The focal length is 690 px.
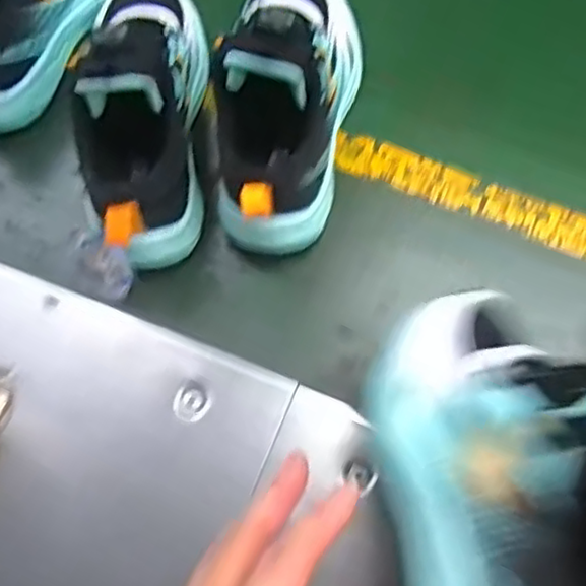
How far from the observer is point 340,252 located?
482mm

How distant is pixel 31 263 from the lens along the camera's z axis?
465mm

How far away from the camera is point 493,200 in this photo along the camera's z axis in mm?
473

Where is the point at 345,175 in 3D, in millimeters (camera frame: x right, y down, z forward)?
(37, -81, 481)

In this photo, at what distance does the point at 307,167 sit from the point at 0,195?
218mm

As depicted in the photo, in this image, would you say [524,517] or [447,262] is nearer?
[524,517]

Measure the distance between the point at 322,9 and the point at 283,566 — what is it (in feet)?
1.189

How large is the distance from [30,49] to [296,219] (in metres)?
0.214

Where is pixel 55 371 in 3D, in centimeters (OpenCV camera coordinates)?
(-14.3, 4.7, 41.8)

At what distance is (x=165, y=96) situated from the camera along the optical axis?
40.6 centimetres

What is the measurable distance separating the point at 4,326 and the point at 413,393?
256 millimetres

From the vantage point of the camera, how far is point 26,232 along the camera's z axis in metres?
0.466

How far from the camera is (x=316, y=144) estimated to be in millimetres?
415

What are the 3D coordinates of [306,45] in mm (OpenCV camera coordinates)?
(8, -146, 413)

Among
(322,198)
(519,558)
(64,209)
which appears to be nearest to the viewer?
(519,558)

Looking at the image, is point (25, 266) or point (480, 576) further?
point (25, 266)

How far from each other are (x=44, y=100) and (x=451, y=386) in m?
0.354

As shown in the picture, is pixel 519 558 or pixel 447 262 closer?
pixel 519 558

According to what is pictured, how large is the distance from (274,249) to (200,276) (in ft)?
0.192

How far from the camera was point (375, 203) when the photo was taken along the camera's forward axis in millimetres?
479

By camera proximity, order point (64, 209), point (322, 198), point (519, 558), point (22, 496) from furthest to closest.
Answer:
1. point (64, 209)
2. point (322, 198)
3. point (22, 496)
4. point (519, 558)

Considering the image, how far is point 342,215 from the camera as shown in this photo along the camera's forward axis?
482 mm

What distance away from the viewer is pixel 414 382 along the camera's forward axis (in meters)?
0.335
